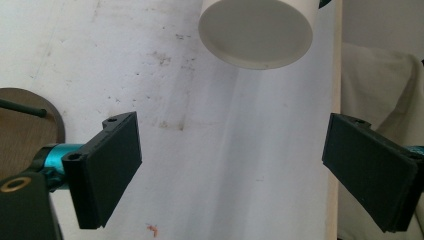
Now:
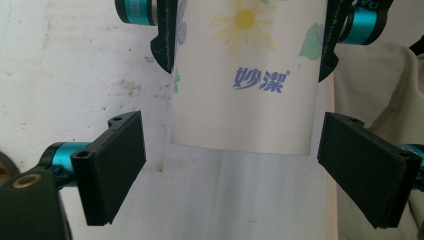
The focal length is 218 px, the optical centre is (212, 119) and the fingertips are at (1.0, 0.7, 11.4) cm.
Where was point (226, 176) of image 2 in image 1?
[238, 139]
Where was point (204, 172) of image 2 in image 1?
[219, 134]
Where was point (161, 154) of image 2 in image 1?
[183, 115]
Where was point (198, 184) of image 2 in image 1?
[213, 144]
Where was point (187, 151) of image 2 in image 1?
[206, 115]
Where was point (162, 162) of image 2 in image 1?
[183, 122]
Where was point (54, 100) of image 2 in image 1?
[96, 64]
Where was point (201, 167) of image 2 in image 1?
[217, 129]
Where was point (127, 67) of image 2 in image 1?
[160, 42]
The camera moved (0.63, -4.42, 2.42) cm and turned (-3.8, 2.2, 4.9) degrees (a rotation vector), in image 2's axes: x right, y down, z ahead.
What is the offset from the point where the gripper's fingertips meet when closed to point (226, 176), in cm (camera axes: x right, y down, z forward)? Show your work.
Match in image 1: (238, 139)
Lens distortion: small
Without the rotation = (238, 139) rotated by (3.8, -2.2, -4.9) degrees = (230, 123)
Disparity in y = 123 - 176 = -53 px
Pixels from centre = 123 - 119 = 4 px
Depth = (focal length * move down - pixels from centre * move ahead) / disparity = (218 * (-4.42) - 4 * 2.42) / (-53) = (-963.56 - 9.68) / (-53) = -973.24 / (-53) = 18.4 cm
Right of the camera = (x - centre x) * depth / focal length = (226 - 212) * 18.4 / 218 = 1.2 cm
Down from the camera = (y - centre y) * depth / focal length = (176 - 119) * 18.4 / 218 = 4.8 cm
From the fingertips = (right, down, depth) - fingertips = (1.2, 4.8, 18.4) - (1.0, 0.7, 11.4) = (0.2, 4.1, 7.0) cm
Would the fingertips close on that exact spot? no
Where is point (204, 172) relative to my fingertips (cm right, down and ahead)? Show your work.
Match in image 1: (219, 134)
Lens distortion: small
Without the rotation = (219, 134) rotated by (3.8, -2.2, -4.9) degrees = (211, 119)
Disparity in y = 119 - 172 = -53 px
Pixels from centre = 119 - 119 = 0 px
Depth = (focal length * move down - pixels from centre * move ahead) / disparity = (218 * (-4.42) - 0 * 2.42) / (-53) = (-963.56 - 0) / (-53) = -963.56 / (-53) = 18.2 cm
Right of the camera = (x - centre x) * depth / focal length = (204 - 212) * 18.2 / 218 = -0.7 cm
Down from the camera = (y - centre y) * depth / focal length = (172 - 119) * 18.2 / 218 = 4.4 cm
From the fingertips = (right, down, depth) - fingertips = (-0.7, 4.4, 18.2) - (1.0, 0.7, 11.4) = (-1.7, 3.7, 6.8) cm
Would the fingertips close on that exact spot? no
